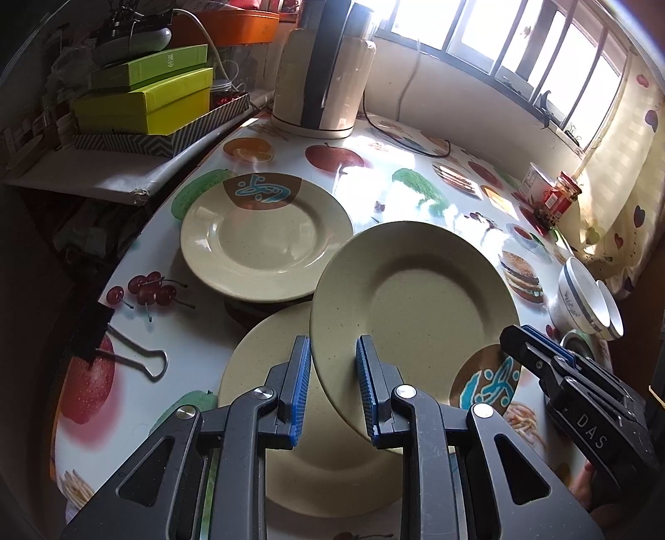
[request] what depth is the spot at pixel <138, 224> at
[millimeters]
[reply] Around 434 mm.
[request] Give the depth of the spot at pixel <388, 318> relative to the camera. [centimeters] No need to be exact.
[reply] Looks like 14 cm.
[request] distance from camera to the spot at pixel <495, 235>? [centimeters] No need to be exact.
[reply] 32 cm.
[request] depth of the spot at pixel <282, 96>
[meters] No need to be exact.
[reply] That's 0.31 m.
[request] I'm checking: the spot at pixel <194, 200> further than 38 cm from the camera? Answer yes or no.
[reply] no
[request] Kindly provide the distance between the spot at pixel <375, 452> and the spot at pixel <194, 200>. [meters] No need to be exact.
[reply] Roughly 0.27 m.
